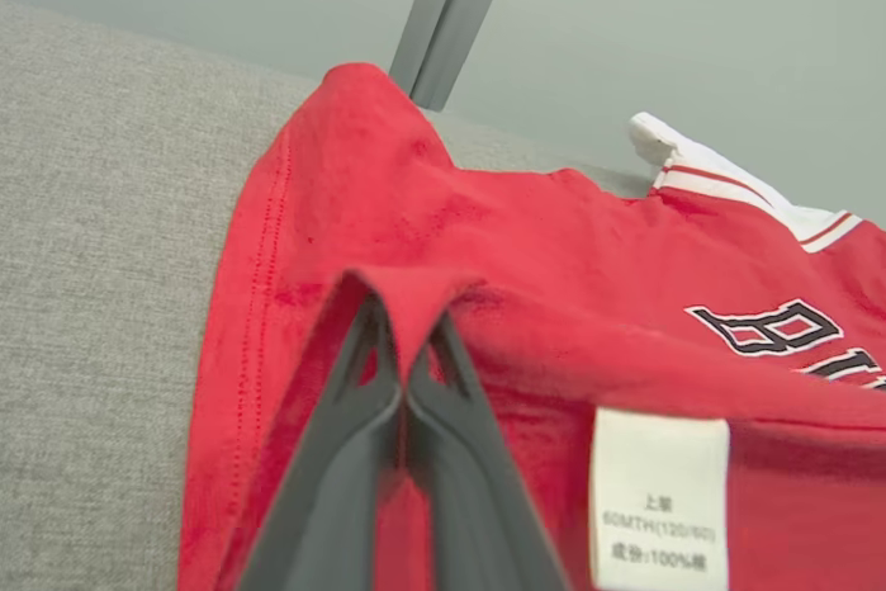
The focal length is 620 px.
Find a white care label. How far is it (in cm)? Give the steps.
Location: (655, 454)
Opposite edges: (589, 506), (725, 507)
Span in pixels = sqrt((725 - 589)**2 + (507 - 506)**2) = 136 px
True span ~ 2.7 cm
Distance from the camera = focal length * true span / span in pixels = 620 * 2.7 / 136 = 12.3 cm
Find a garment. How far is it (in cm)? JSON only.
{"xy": [701, 302], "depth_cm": 28.8}
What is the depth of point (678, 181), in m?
0.352
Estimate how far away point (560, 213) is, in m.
0.300
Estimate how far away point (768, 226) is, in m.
0.346
